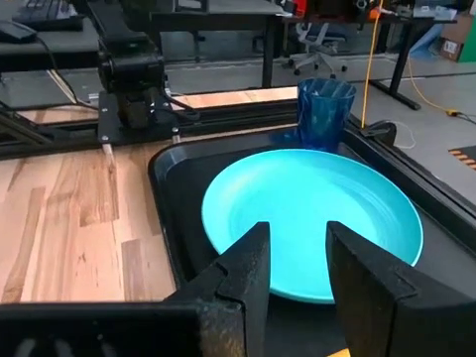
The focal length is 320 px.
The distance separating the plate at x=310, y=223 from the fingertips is 12 in.
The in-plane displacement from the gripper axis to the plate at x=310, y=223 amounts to 2 in to the right and 5 in down.
